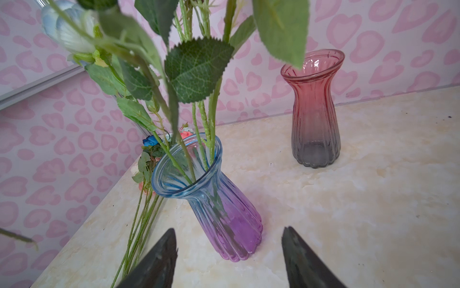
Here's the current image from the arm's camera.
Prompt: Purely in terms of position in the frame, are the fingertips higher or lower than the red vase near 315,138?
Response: lower

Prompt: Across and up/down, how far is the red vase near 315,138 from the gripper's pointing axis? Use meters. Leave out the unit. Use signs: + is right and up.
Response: [0.185, -0.053]

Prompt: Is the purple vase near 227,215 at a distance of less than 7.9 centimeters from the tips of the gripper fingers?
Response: no

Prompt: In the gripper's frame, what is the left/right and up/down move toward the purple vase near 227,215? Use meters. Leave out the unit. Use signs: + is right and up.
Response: [0.001, -0.108]

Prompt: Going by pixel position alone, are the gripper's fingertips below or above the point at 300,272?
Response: above

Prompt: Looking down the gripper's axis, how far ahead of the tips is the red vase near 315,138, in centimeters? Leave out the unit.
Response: 24.2

